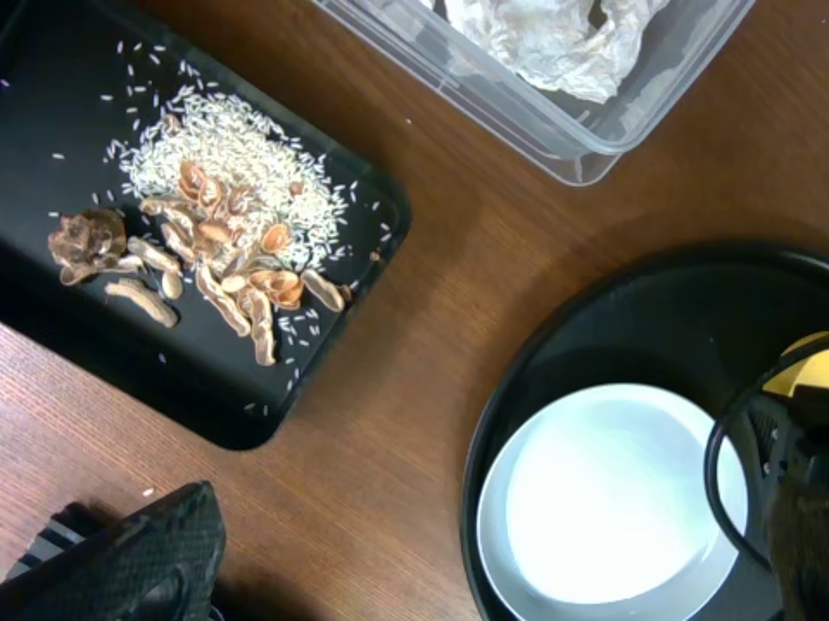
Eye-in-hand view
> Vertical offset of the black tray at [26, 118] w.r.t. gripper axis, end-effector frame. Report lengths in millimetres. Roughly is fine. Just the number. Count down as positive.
-31
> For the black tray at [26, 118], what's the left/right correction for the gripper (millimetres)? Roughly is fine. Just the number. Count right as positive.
-279
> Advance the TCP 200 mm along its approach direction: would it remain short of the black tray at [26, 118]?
Yes.
